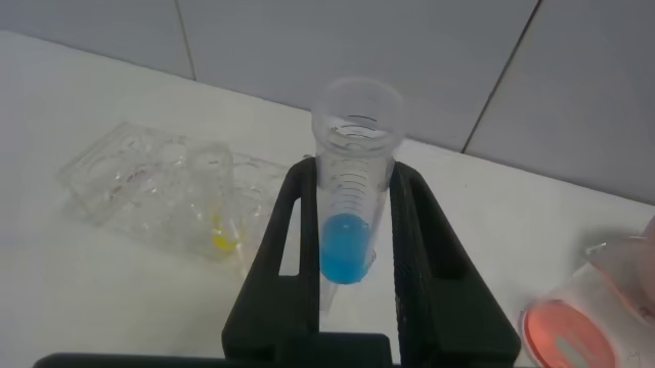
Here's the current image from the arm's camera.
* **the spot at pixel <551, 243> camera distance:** 344mm
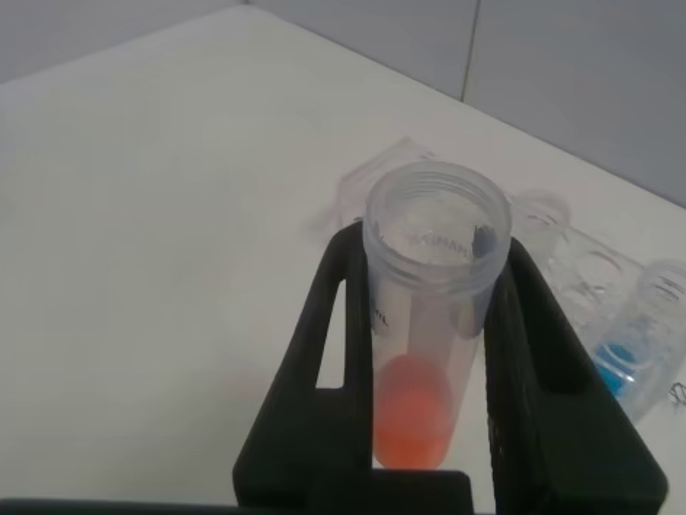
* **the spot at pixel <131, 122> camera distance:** 519mm
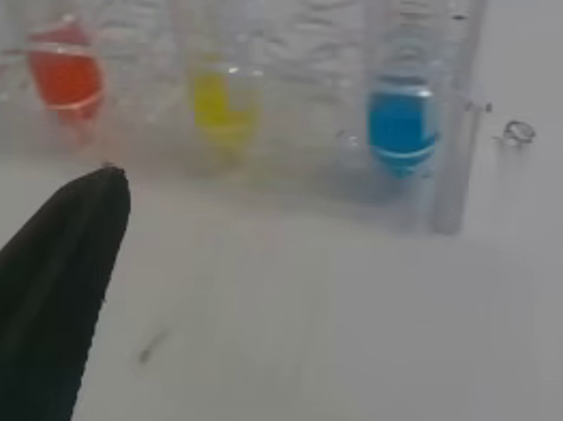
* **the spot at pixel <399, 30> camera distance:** 237mm
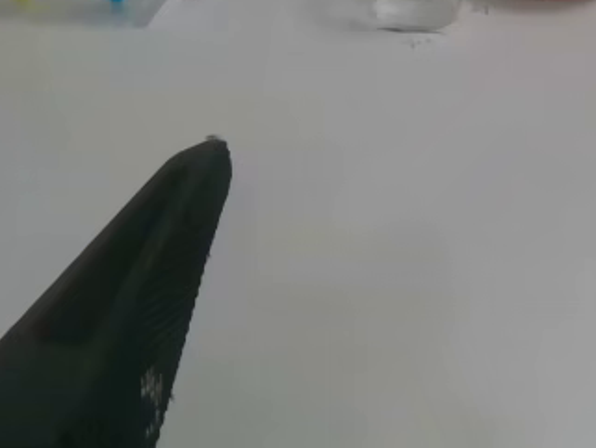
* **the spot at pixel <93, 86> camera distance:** 414mm
